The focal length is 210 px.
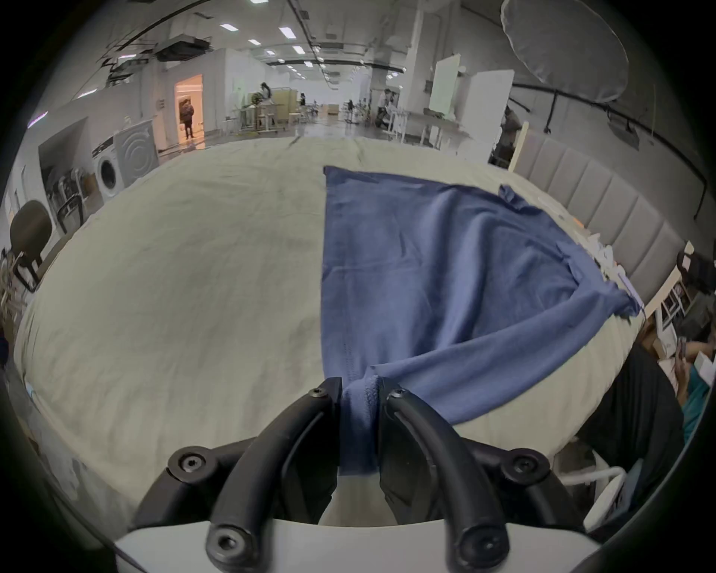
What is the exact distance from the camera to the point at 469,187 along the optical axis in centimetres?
40.1

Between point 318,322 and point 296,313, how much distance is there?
0.060ft

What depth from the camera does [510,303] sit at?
0.180 m

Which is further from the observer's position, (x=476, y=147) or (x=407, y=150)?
(x=476, y=147)

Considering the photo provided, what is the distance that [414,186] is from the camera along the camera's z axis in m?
0.364

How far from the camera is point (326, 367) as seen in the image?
0.125 m

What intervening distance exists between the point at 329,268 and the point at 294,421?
137mm

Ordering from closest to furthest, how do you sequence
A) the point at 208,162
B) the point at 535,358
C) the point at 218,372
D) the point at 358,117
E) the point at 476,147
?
the point at 218,372
the point at 535,358
the point at 208,162
the point at 476,147
the point at 358,117

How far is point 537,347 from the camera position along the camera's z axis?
5.64 inches

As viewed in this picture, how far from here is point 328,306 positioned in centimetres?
15.8

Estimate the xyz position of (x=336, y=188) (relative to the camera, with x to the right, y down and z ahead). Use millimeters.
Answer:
(-34, -156, 311)

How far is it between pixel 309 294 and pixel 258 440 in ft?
0.397

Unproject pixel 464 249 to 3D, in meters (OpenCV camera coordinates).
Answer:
(0.127, -0.046, 0.230)

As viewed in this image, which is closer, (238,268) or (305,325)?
(305,325)

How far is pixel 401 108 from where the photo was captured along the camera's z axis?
436.7cm

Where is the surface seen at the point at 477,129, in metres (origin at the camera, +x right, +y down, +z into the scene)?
(1.748, -2.320, 2.220)

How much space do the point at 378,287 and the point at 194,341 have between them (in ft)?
0.497

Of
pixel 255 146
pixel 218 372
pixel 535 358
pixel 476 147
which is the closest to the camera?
pixel 218 372

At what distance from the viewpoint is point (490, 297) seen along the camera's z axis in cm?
18.1

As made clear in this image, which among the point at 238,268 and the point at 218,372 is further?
the point at 238,268

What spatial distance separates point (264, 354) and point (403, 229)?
0.200m

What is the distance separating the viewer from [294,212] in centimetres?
25.0

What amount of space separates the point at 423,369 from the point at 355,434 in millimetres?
65
